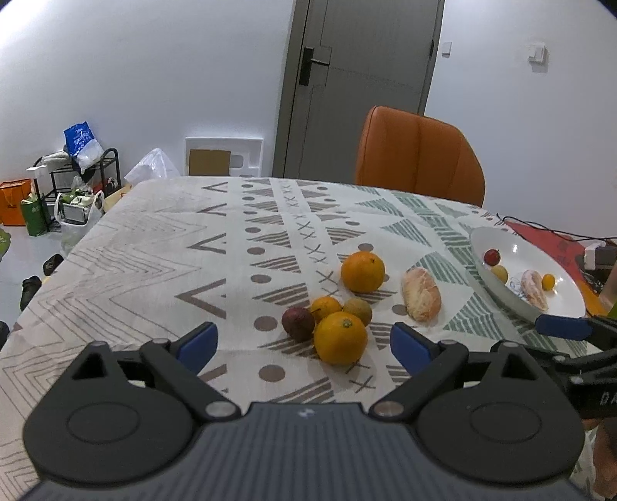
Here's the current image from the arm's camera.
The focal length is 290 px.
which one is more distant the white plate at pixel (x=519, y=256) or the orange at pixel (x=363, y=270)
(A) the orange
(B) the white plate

B

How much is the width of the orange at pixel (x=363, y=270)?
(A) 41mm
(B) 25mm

A

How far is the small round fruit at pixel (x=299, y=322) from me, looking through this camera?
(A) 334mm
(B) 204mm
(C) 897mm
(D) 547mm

B

